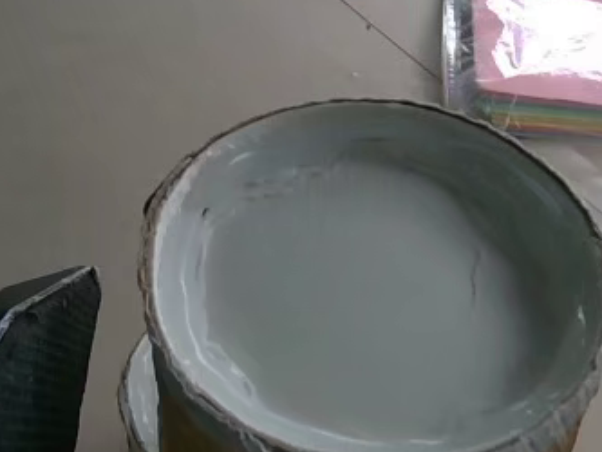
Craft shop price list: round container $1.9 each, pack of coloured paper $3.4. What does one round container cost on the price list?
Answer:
$1.9 each
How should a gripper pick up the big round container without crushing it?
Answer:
Grip its rim or side gently, with light pressure, and keep it level while lifting.
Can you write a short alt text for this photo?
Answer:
A large round container with a pale inside and a rough brown rim, seen from above on a light tiled surface.
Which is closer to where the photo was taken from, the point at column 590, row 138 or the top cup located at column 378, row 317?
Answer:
The top cup located at column 378, row 317.
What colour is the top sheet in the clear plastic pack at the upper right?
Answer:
The top sheet is pink.
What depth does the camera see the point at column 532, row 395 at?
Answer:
74 mm.
